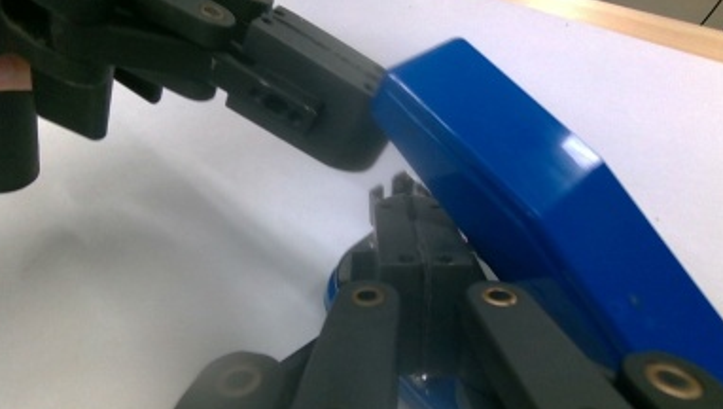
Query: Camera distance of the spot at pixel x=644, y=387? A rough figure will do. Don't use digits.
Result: Two inches.
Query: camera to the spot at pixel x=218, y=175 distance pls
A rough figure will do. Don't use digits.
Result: Seven inches.
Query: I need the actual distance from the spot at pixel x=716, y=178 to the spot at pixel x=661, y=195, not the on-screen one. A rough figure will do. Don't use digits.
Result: One inch.
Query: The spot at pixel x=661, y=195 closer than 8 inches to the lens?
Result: Yes.
